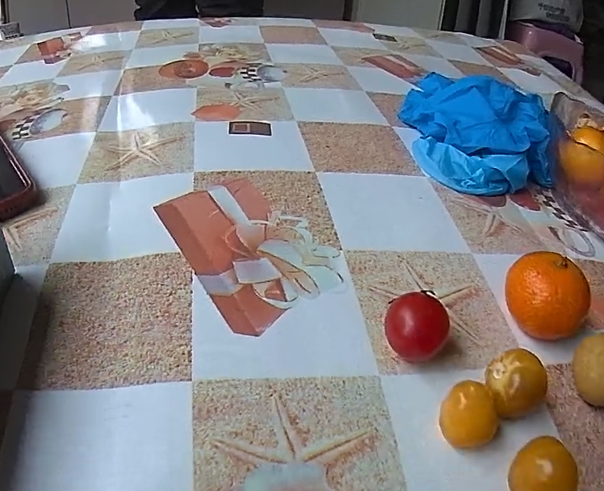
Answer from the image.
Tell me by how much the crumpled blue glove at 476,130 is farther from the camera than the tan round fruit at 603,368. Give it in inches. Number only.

4.8

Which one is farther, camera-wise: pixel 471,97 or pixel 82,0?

pixel 82,0

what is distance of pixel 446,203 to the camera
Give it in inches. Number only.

10.1

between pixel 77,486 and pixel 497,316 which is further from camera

pixel 497,316

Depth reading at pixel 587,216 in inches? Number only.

10.1

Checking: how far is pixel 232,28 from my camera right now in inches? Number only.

19.9

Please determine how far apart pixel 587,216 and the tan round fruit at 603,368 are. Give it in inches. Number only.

5.2

